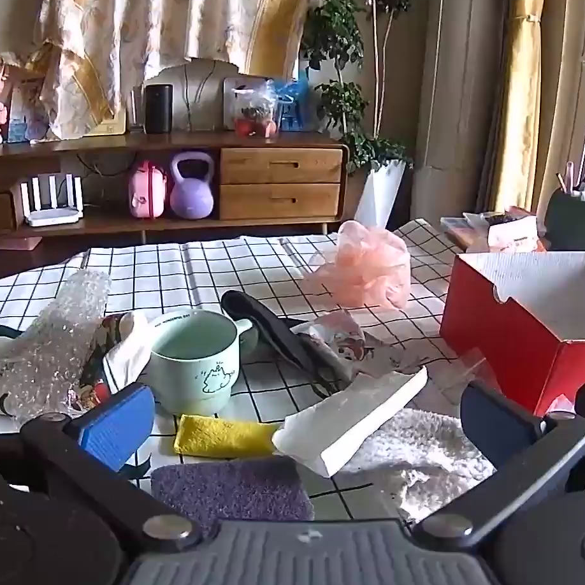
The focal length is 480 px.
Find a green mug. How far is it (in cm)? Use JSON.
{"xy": [199, 364], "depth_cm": 37.6}
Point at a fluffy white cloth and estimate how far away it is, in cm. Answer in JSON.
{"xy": [428, 454], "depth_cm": 32.9}
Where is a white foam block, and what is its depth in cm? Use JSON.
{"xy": [352, 422], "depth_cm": 34.6}
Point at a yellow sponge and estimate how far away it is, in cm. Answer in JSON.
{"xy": [224, 434], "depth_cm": 37.5}
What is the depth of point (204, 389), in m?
0.389
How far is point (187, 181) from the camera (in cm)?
181.1
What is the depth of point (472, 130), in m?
1.913
